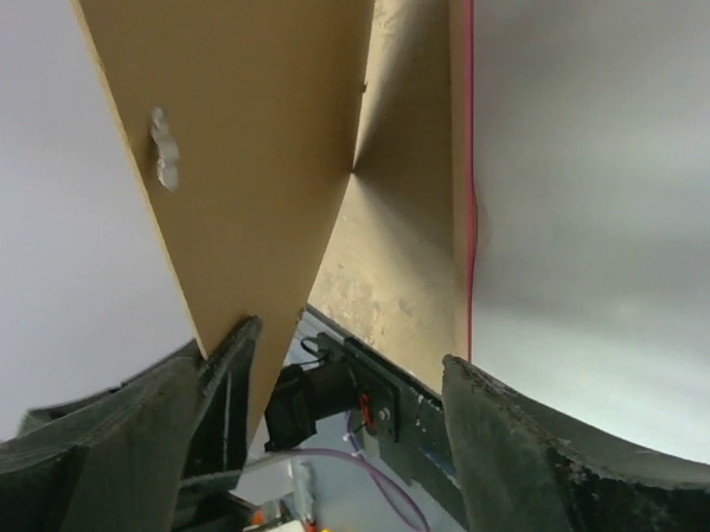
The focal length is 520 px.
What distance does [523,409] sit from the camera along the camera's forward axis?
3.95 inches

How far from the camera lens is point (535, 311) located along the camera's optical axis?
1.151 feet

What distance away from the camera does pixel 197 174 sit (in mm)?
194

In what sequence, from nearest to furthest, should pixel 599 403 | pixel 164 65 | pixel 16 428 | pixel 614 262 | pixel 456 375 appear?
pixel 456 375 < pixel 164 65 < pixel 614 262 < pixel 599 403 < pixel 16 428

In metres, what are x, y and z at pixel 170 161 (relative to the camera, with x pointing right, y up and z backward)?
(-0.065, 0.036, -0.177)

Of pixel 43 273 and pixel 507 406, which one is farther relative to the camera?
pixel 43 273

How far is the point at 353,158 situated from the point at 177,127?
1.162 ft

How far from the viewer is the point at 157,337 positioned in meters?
0.807

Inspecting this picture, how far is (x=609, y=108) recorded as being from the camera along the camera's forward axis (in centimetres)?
27.6

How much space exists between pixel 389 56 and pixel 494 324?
24.0 centimetres

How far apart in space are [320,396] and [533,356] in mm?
304

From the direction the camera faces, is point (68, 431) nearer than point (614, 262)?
Yes

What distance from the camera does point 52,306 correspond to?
72.2 centimetres

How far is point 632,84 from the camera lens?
10.34 inches

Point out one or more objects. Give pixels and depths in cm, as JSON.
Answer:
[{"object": "board", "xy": [253, 141], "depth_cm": 24.1}]

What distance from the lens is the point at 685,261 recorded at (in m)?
0.257

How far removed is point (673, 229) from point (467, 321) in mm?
183

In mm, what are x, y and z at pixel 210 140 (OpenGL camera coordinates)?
(-57, 49, -200)
